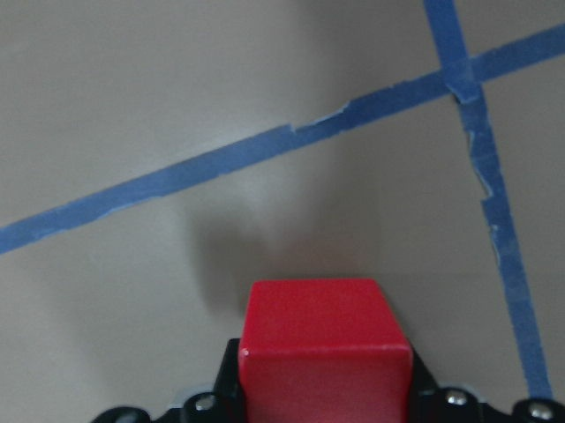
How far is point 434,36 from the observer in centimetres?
14.3

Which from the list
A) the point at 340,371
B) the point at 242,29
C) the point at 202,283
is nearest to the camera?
the point at 340,371

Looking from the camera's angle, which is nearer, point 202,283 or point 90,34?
point 90,34

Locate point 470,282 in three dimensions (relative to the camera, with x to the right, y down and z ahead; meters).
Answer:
(0.075, 0.028, 0.166)

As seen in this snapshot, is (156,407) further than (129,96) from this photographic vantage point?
Yes

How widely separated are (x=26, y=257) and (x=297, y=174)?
11.6cm

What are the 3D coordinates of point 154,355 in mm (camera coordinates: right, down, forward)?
(-56, 62, 177)

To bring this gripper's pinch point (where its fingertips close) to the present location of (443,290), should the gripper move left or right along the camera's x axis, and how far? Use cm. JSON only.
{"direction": "right", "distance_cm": 5.2}

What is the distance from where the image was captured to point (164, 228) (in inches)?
6.42

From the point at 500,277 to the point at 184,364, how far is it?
137 millimetres

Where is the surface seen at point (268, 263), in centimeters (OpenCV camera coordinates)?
(-0.7, 2.1, 16.6)

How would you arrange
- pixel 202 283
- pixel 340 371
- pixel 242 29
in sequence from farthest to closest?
pixel 202 283, pixel 242 29, pixel 340 371

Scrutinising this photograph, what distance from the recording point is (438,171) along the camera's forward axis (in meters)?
0.155

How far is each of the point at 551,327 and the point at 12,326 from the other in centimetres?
22.8

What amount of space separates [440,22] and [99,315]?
17.5 cm

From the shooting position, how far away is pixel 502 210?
0.519 ft

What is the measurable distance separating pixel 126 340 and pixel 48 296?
0.123 ft

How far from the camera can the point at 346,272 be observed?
0.166m

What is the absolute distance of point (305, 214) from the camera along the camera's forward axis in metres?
0.160

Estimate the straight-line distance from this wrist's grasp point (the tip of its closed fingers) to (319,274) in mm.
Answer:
33

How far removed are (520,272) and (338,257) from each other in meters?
0.073

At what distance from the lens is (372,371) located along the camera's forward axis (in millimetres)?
118

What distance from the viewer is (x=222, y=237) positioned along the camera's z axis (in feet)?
0.536

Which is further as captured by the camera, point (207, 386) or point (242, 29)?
point (207, 386)

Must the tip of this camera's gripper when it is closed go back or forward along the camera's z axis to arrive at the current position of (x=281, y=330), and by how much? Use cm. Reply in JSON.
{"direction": "back", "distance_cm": 3.2}

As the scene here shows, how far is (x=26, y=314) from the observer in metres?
0.174

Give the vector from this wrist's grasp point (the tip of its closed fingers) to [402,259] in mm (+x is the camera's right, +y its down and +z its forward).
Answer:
(34, -39, 4)
